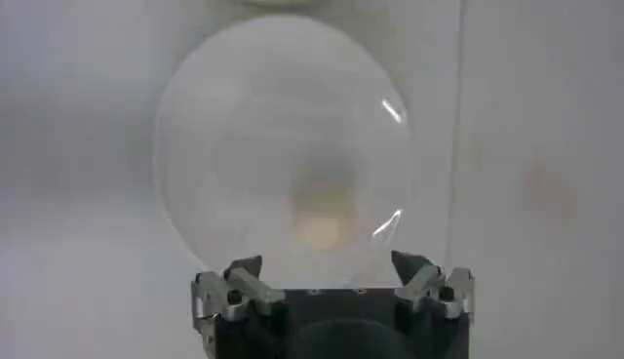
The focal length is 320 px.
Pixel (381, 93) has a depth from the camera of 15.9 inches.
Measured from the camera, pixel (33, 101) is 11.1 inches away.
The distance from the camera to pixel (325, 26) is 14.3 inches.
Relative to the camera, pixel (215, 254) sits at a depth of 13.2 inches.
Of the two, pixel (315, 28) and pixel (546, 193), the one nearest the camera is pixel (315, 28).
